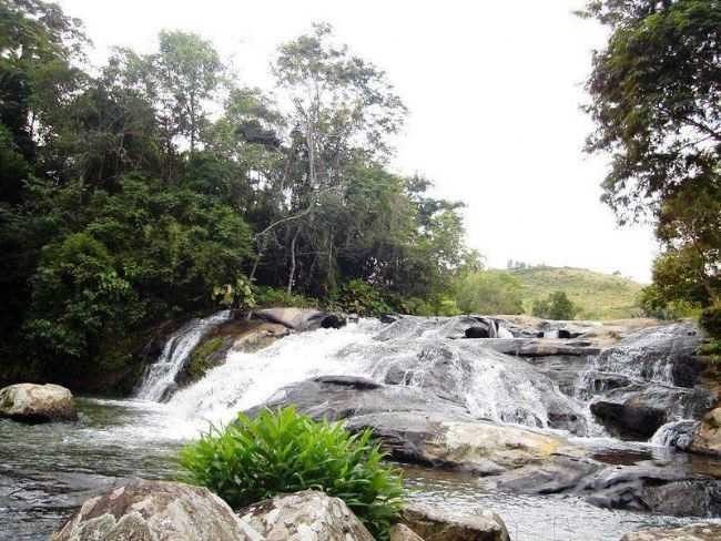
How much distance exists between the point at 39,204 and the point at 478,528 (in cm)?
2177

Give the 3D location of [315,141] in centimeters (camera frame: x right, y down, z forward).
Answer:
(-221, -635, 2706)

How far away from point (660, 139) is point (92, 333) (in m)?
17.9

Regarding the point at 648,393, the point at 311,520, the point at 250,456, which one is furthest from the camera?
the point at 648,393

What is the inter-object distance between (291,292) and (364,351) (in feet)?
39.2

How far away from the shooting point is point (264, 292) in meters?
25.0

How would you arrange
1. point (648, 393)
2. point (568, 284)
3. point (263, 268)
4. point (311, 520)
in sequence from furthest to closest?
point (568, 284) → point (263, 268) → point (648, 393) → point (311, 520)

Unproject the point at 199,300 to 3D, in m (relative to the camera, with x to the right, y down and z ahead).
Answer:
(-6.42, 1.21, 21.91)

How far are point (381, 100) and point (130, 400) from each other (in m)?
18.7

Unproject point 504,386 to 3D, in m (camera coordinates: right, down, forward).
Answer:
(3.34, 2.70, 12.82)

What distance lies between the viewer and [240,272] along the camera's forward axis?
2216 cm

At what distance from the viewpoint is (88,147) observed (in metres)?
22.7

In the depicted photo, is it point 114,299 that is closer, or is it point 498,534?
point 498,534

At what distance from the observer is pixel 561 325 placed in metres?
21.7

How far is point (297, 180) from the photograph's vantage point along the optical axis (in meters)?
27.2

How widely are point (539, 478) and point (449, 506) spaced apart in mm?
1680

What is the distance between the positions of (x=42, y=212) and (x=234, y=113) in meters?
9.48

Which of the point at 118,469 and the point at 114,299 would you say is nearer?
the point at 118,469

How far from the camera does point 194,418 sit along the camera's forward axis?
508 inches

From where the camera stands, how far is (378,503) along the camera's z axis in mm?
3873

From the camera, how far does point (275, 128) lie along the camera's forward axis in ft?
89.1

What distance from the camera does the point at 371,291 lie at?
29.1 m

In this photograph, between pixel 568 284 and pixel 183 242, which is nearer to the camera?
pixel 183 242
